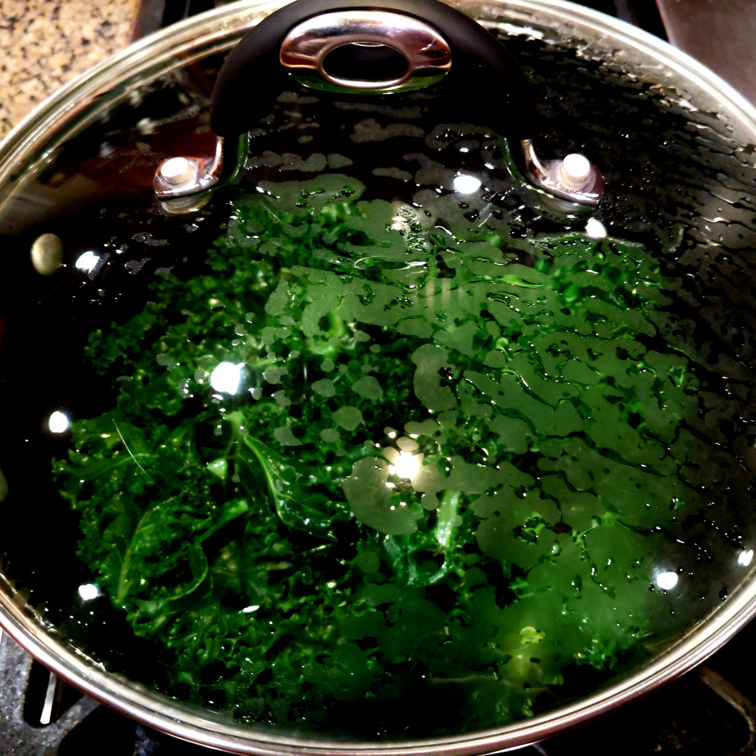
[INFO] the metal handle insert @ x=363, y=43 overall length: 5 cm
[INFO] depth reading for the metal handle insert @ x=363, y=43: 29 cm
